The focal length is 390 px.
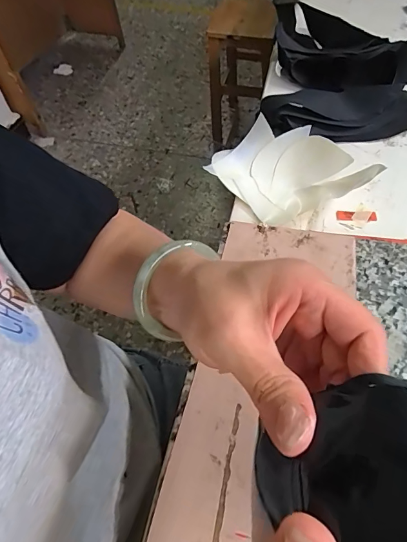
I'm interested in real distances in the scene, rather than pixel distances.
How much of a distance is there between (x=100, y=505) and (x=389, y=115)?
1.981 ft

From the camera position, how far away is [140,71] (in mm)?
2048

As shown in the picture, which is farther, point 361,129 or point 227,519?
point 361,129

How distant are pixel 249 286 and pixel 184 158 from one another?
4.953ft

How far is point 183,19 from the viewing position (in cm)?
237.0

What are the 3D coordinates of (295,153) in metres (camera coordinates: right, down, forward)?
(0.129, -0.164, 0.502)

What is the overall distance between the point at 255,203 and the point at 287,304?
0.342 meters

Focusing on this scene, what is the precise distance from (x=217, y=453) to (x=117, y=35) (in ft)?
7.889

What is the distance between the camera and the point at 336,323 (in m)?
0.164

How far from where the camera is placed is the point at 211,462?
325 mm

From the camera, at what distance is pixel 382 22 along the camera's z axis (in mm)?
835

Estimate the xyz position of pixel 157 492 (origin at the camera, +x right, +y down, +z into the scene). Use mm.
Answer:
(-30, 165, 322)

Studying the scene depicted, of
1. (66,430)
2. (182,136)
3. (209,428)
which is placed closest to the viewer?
(66,430)

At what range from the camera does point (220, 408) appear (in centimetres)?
34.4

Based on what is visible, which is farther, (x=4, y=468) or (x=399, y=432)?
(x=4, y=468)

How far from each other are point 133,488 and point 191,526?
86 millimetres

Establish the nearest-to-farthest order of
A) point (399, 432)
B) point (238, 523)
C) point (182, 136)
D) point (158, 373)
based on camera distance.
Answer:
point (399, 432) < point (238, 523) < point (158, 373) < point (182, 136)

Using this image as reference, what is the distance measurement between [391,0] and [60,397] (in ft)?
3.835

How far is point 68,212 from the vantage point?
0.313 m

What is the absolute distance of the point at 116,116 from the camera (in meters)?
1.782

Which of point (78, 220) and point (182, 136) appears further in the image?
point (182, 136)

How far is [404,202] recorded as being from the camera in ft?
1.579

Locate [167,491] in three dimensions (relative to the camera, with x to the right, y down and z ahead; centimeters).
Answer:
(-2.2, 16.4, 32.0)
